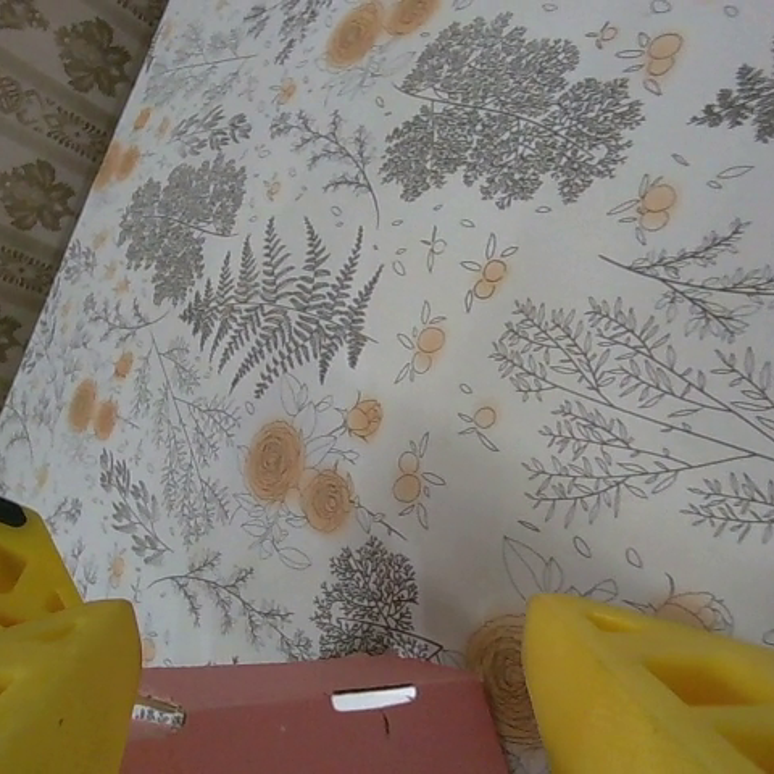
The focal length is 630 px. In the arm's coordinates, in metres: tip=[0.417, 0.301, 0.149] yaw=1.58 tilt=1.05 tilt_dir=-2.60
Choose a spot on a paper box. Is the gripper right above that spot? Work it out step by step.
Paper box: at (360, 713)
Spot straight below the gripper: (628, 633)
Offset right in the image ≈ -0.043 m
Offset up in the image ≈ -0.018 m
Image right, in the arm's axes = (cos(yaw), sin(yaw)) = (cos(1.58), sin(1.58)) = (-0.009, 1.000)
Image up, in the arm's axes = (-sin(yaw), cos(yaw)) = (-1.000, -0.009)
Move = offset right * image right + offset up * image up = -0.043 * (-0.009, 1.000) + (-0.018) * (-1.000, -0.009) = (0.018, -0.043) m
Goal = tip + move = (0.417, 0.301) + (0.018, -0.043) = (0.435, 0.258) m
Distance to move = sqrt(0.018^2 + (-0.043)^2) = 0.047 m
Lined up (within 0.02 m)? 0.047 >= 0.02, so no
